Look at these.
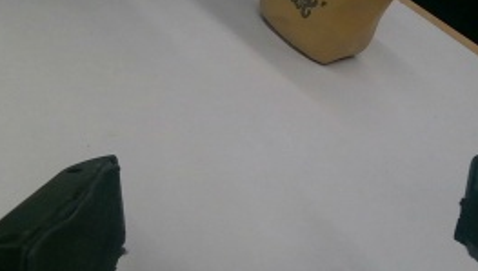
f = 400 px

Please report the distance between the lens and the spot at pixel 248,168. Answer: It's 18.1 centimeters away.
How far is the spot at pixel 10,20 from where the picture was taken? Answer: The depth is 20.8 centimeters.
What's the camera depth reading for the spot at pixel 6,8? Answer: It's roughly 21.6 centimeters from the lens.
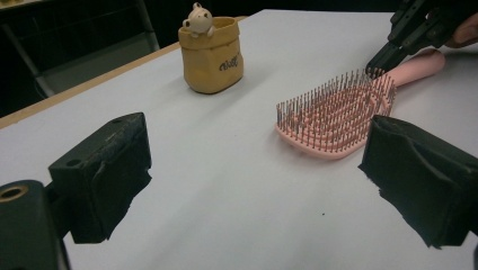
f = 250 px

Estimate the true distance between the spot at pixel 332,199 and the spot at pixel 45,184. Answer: Estimated: 25.3 centimeters.
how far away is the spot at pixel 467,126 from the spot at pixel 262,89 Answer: Just about 20.9 centimeters.
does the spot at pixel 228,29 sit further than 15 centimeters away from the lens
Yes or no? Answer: yes
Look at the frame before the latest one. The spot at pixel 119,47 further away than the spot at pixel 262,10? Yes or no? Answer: no
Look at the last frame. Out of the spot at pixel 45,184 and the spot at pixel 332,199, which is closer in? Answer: Pretty sure it's the spot at pixel 332,199.
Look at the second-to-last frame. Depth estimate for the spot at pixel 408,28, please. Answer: Maybe 37.3 centimeters.
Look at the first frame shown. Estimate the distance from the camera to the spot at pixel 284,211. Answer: Approximately 16.9 centimeters.
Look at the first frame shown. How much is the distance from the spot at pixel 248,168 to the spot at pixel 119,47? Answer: Just about 10.0 centimeters.
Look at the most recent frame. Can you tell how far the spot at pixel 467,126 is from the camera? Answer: 21.9 centimeters, roughly.
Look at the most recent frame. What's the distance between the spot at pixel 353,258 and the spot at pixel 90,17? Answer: Around 184.5 centimeters.
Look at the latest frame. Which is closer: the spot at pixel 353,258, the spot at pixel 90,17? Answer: Closer: the spot at pixel 353,258
